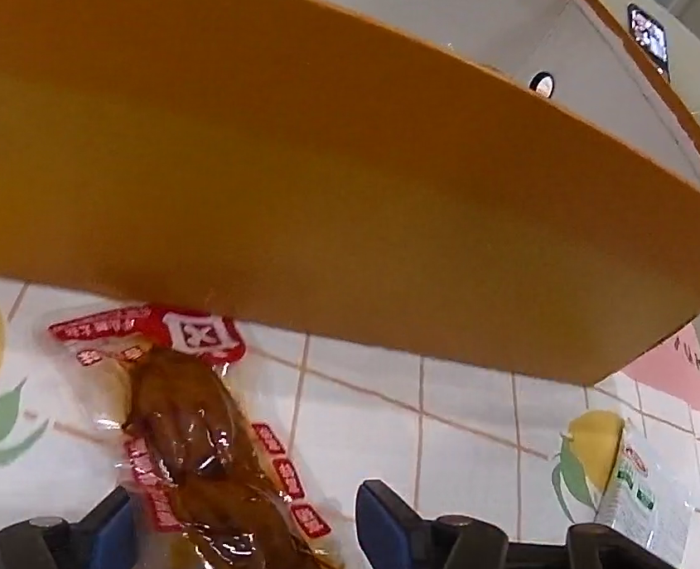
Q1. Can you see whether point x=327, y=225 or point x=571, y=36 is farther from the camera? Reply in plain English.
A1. Point x=571, y=36, it's more distant.

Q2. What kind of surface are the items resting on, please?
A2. A white checked tablecloth with fruit print

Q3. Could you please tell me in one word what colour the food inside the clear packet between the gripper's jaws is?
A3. Brown

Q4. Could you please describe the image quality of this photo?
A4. The photo is slightly soft and grainy, but the main objects are still clear enough to make out.

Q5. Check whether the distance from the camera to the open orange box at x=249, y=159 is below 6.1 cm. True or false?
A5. false

